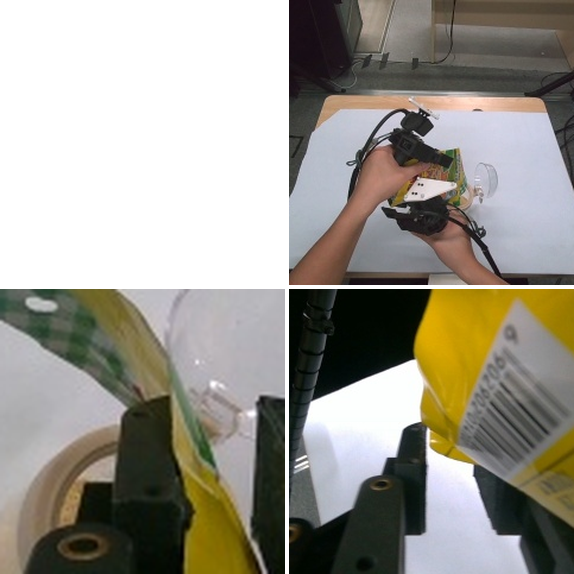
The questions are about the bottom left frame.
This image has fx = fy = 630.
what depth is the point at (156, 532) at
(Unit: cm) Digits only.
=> 8.0
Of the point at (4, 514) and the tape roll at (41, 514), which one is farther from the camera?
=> point at (4, 514)
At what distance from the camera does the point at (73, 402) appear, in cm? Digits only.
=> 31.7
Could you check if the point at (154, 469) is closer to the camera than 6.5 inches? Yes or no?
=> Yes.
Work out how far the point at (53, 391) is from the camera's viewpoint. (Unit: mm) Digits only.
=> 315
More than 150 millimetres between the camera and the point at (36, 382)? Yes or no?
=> Yes.
